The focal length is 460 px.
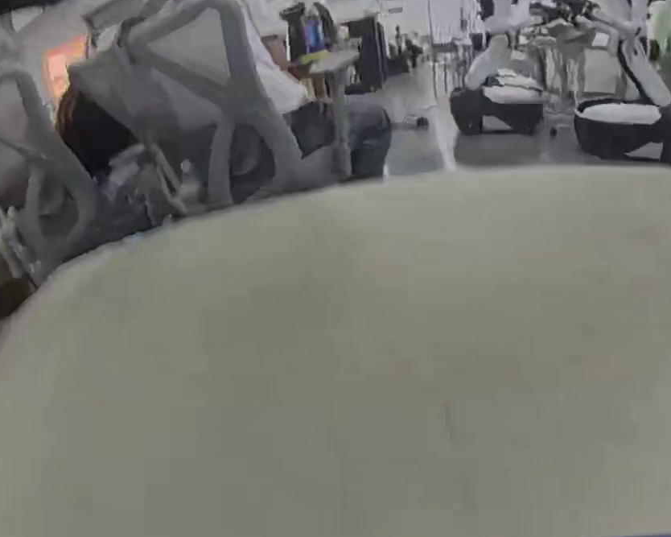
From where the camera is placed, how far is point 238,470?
320mm

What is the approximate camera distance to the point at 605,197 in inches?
25.72

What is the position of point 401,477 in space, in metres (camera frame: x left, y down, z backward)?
(-0.040, 0.136, -0.275)

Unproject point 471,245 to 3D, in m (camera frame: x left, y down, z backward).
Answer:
(-0.166, -0.032, -0.559)

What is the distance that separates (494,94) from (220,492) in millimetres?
3547

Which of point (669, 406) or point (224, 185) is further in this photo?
point (224, 185)

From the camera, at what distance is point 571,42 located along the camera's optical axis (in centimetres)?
295.5

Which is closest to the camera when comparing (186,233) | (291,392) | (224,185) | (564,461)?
(564,461)

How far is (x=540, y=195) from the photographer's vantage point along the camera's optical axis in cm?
69.0

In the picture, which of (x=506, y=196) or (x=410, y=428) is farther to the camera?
(x=506, y=196)

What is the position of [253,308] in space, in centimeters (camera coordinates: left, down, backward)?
(9.6, 4.4, -54.3)

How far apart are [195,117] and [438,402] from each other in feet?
3.220

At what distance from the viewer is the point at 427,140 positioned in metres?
3.491

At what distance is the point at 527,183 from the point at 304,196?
41.3cm

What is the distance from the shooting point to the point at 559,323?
15.03 inches

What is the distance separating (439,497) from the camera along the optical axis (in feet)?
0.829

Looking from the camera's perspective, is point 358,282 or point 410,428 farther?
point 358,282

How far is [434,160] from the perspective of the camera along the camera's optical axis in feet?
9.583

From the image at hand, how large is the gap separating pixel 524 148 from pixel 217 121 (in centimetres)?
240.1

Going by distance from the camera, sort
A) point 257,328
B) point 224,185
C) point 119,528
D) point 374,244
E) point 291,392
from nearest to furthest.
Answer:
point 119,528
point 291,392
point 257,328
point 374,244
point 224,185

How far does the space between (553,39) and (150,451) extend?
12.284 ft

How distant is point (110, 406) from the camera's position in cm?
45.1

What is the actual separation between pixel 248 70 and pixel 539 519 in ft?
3.395
